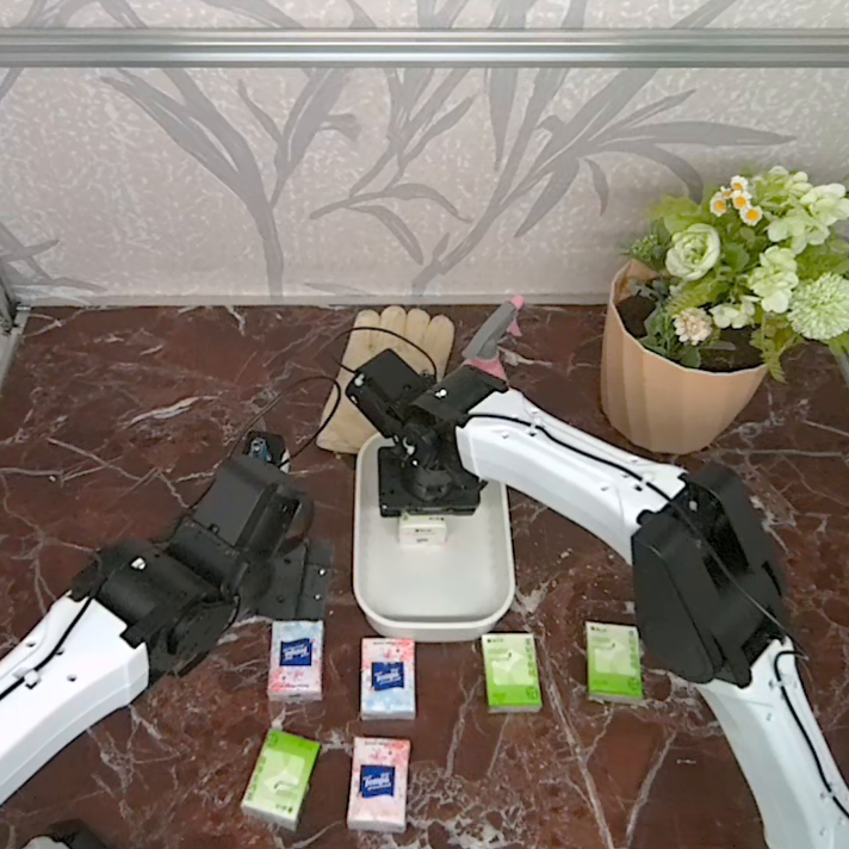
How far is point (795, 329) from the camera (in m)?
0.858
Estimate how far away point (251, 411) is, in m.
1.116
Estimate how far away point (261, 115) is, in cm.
104.9
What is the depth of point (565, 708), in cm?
87.4
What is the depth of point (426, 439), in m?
0.715
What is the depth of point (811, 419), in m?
1.105
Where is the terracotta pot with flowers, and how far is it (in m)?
(725, 285), 0.875 m
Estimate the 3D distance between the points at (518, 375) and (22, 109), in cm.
68.8
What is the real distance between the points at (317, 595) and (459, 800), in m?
0.261
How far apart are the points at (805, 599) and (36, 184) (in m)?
1.034
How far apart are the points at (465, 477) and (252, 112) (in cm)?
56.0
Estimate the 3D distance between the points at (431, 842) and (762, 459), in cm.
59.1
